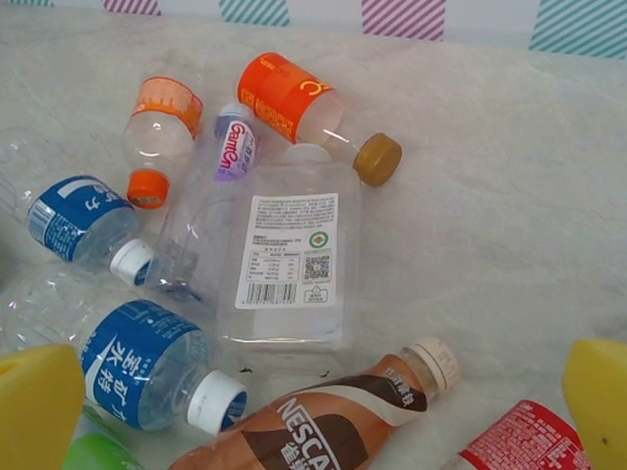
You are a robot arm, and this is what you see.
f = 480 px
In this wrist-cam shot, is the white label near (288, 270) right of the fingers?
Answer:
No
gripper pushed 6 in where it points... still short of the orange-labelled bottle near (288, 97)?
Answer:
Yes
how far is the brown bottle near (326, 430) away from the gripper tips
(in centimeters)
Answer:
16.4 cm
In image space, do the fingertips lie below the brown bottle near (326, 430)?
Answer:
No
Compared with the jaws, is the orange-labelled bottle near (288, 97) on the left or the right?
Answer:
Left
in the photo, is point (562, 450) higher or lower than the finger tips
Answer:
Lower
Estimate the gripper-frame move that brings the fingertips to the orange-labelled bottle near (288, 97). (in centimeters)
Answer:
Left: 2.4 cm, down: 3.8 cm and forward: 31.6 cm
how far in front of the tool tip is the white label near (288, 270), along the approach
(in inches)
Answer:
6.9 in
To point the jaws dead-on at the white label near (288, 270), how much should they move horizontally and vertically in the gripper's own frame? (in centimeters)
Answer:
Left: 1.8 cm and down: 10.6 cm
